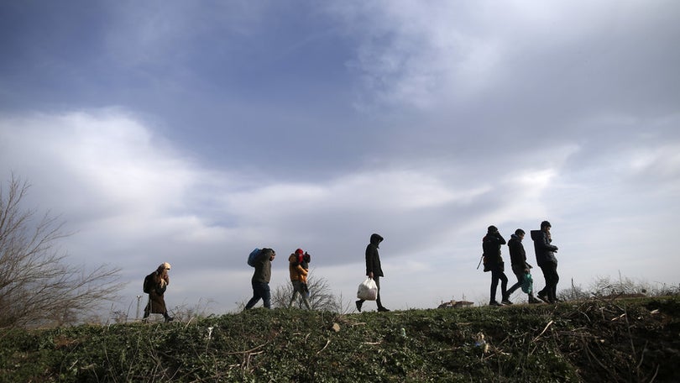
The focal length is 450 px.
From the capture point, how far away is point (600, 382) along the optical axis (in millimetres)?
7480

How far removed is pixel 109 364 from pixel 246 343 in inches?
89.5

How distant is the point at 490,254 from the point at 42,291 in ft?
42.0

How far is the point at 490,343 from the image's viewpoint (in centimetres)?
852

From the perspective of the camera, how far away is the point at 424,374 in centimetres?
766

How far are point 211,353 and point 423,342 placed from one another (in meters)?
4.02

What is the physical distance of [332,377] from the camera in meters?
7.32

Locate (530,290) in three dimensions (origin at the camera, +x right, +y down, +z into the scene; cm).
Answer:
(508, 262, 1184)

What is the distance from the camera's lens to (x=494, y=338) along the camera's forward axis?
877 centimetres

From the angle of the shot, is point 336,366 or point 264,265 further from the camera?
point 264,265

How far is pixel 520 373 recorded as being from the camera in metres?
7.61

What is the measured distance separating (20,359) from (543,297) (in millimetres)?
11523

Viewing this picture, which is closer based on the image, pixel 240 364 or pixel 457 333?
pixel 240 364

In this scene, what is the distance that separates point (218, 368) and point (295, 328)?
190cm

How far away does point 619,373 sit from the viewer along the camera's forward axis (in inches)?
299

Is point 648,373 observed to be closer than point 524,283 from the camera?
Yes

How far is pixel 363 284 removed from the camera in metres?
11.5

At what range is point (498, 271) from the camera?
1205cm

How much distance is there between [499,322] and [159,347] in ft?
21.9

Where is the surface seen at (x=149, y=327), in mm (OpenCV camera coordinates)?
(-3848, 2749, 8969)

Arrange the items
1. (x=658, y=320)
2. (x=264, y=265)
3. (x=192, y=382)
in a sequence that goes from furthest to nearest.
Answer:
(x=264, y=265) → (x=658, y=320) → (x=192, y=382)

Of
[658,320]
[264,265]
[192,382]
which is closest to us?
[192,382]

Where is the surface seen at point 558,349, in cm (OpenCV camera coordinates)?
(380, 275, 773)
